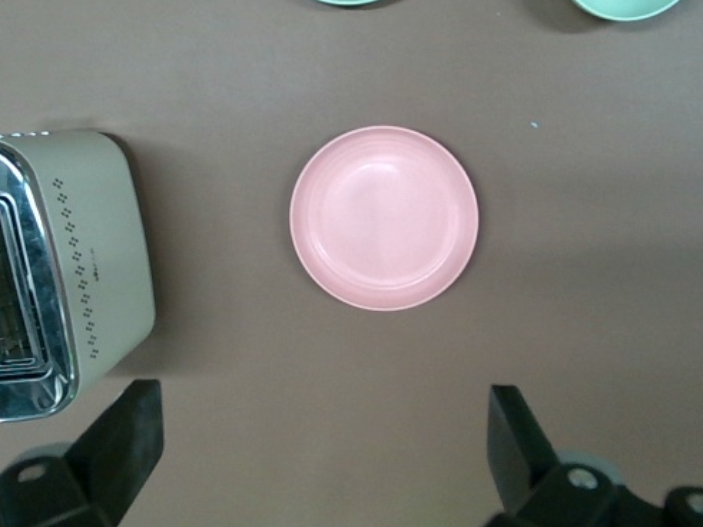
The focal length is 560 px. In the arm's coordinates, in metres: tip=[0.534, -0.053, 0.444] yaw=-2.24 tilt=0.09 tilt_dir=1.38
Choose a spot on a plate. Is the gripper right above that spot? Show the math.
Plate: at (382, 206)
Spot straight below the gripper: (384, 209)
Error right in the picture ≈ -0.001 m
Error up in the picture ≈ 0.003 m
Picture right, in the arm's axes = (cos(yaw), sin(yaw)) = (cos(-2.24), sin(-2.24)) = (-0.620, -0.784)
Picture up, in the arm's axes = (-sin(yaw), cos(yaw)) = (0.784, -0.620)
Move = error right × picture right + error up × picture up = -0.001 × (-0.620, -0.784) + 0.003 × (0.784, -0.620) = (0.003, -0.001) m
New position = tip + move = (0.534, -0.053) + (0.003, -0.001) = (0.537, -0.054) m
Distance to move = √(0.003² + (-0.001)²) = 0.003 m
Lined up (within 0.02 m)? 0.003 < 0.02, so yes
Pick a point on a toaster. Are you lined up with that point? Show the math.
Toaster: at (36, 212)
Spot straight below the gripper: (384, 209)
Error right in the picture ≈ -0.281 m
Error up in the picture ≈ 0.022 m
Picture right, in the arm's axes = (cos(yaw), sin(yaw)) = (cos(-2.24), sin(-2.24)) = (-0.620, -0.784)
Picture up, in the arm's axes = (-sin(yaw), cos(yaw)) = (0.784, -0.620)
Move = error right × picture right + error up × picture up = -0.281 × (-0.620, -0.784) + 0.022 × (0.784, -0.620) = (0.191, 0.207) m
New position = tip + move = (0.534, -0.053) + (0.191, 0.207) = (0.725, 0.154) m
Distance to move = √(0.191² + 0.207²) = 0.282 m
Lined up (within 0.02 m)? 0.282 ≥ 0.02, so no
